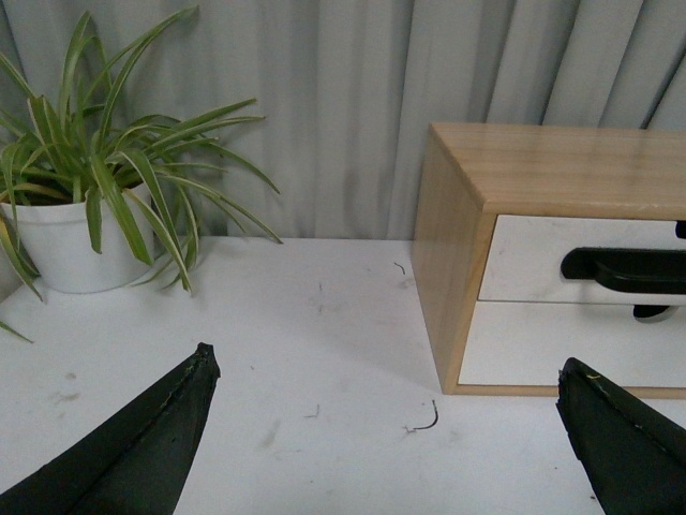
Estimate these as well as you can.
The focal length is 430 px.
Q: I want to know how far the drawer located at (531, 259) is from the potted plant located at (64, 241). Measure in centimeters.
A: approx 49.8 cm
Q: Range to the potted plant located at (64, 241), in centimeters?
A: I'd say 49.3 cm.
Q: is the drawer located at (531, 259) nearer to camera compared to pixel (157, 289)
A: Yep
